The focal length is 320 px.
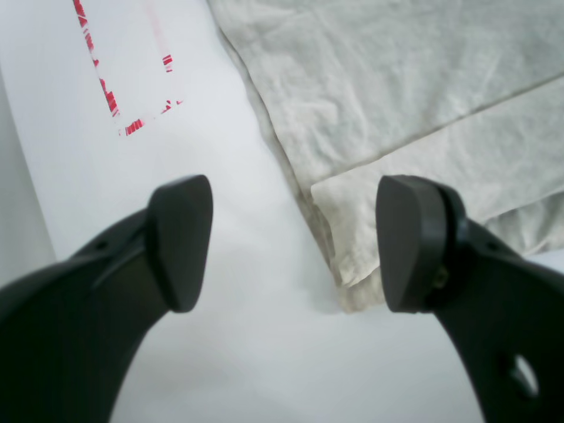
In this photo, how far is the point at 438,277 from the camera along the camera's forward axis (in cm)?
7.8

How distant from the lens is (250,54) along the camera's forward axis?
242 millimetres

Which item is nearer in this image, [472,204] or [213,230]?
[472,204]

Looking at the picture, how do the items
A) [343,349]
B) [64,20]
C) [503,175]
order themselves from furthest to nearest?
1. [64,20]
2. [343,349]
3. [503,175]

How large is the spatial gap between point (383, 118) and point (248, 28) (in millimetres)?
125

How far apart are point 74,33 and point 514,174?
1.333 feet

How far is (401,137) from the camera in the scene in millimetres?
198

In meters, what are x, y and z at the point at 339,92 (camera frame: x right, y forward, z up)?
(0.039, 0.215, 0.081)

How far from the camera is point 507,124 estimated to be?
6.42 inches

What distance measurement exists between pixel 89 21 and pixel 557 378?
16.44 inches

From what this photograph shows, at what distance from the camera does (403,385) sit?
202 millimetres

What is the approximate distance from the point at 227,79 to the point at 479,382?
0.249m

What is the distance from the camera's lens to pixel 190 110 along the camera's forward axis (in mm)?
271

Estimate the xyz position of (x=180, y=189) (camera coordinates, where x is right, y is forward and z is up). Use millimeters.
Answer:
(-30, 96, 6)

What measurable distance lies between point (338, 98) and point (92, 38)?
0.263 meters

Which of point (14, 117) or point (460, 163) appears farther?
point (14, 117)

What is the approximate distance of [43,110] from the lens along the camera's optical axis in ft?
1.194

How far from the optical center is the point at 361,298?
21.1 cm

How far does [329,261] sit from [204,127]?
5.83 inches

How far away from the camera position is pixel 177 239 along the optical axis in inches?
3.64

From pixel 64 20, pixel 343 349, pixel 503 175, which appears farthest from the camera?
pixel 64 20

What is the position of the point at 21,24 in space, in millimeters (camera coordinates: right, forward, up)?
(-294, 377, 211)

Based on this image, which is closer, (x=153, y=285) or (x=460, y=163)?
(x=153, y=285)
